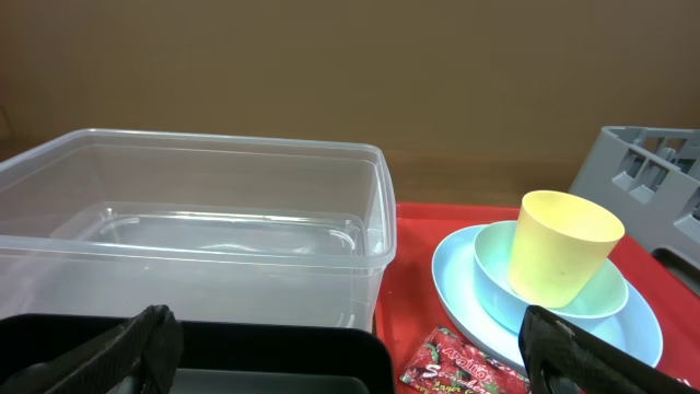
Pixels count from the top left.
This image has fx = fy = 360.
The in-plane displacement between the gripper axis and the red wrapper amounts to 75 mm to the right and 157 mm down.
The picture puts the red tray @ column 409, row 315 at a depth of 305 mm.
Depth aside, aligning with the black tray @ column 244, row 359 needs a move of 74 mm to the left and 138 mm down.
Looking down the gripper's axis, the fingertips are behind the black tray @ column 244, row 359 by 101 mm.
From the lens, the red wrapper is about 262 mm away.
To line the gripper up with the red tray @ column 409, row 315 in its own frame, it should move 51 mm to the right and 153 mm down.
